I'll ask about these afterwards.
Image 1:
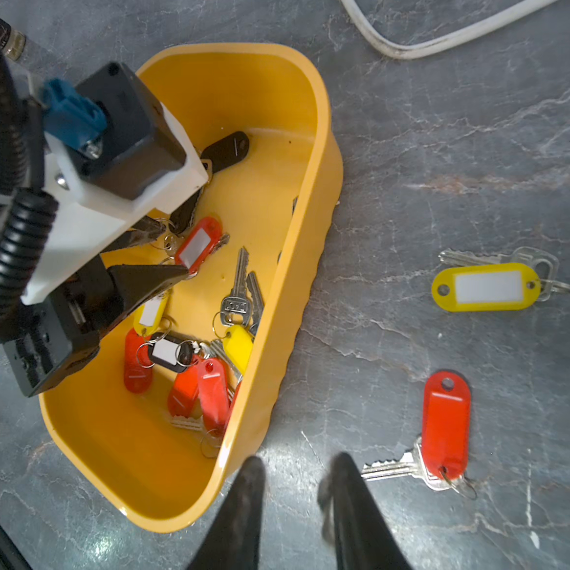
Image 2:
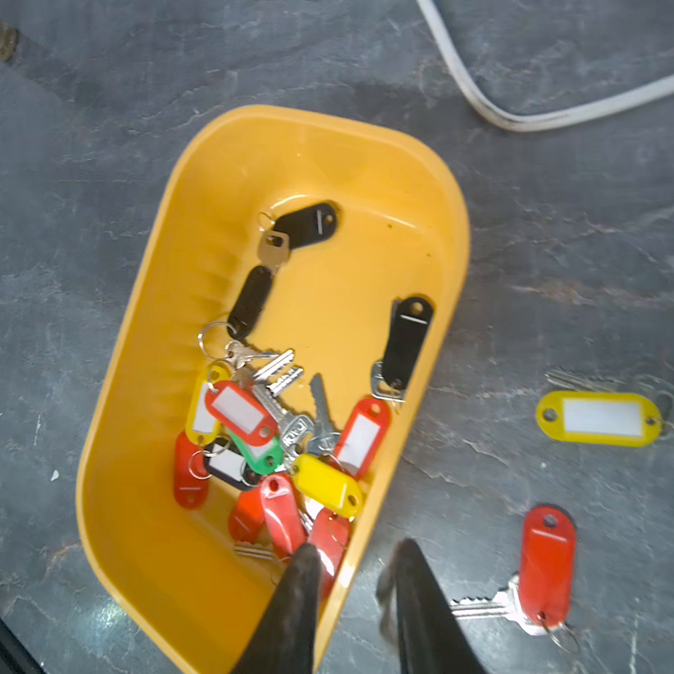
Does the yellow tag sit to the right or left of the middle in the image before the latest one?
left
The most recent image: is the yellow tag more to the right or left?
right
